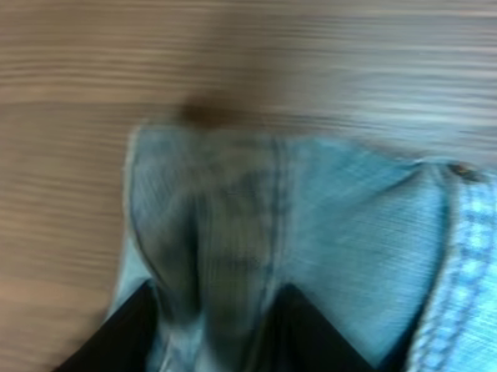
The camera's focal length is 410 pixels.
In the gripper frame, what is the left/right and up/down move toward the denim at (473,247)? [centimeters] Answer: right: 9.4 centimetres; down: 2.4 centimetres
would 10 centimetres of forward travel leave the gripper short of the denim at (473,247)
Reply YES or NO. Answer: NO
